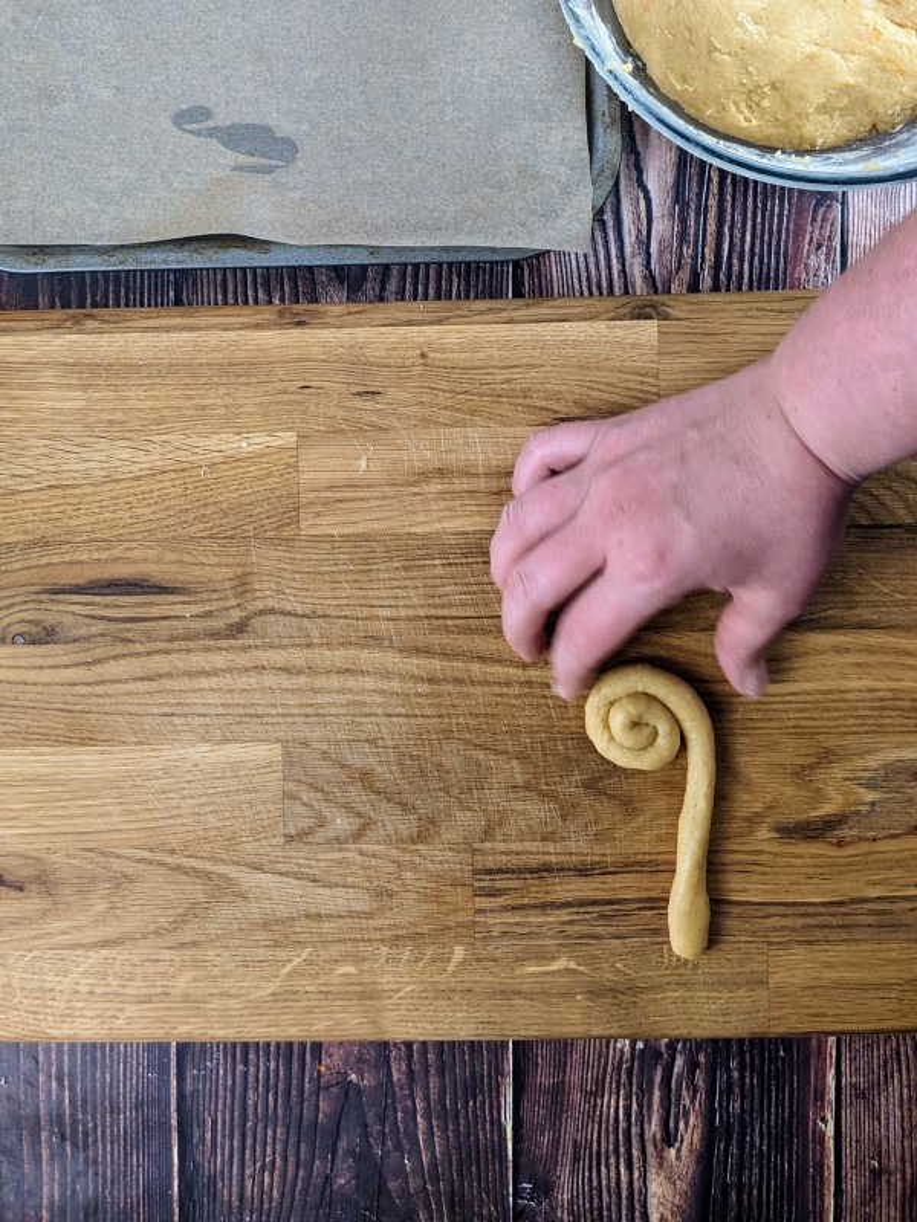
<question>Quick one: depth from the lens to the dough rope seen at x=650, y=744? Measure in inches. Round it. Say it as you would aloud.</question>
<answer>Twenty-nine inches.</answer>
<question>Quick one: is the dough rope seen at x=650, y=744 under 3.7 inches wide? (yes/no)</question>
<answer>Yes.</answer>
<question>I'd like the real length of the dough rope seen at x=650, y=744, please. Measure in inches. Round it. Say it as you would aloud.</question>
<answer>Five inches.</answer>
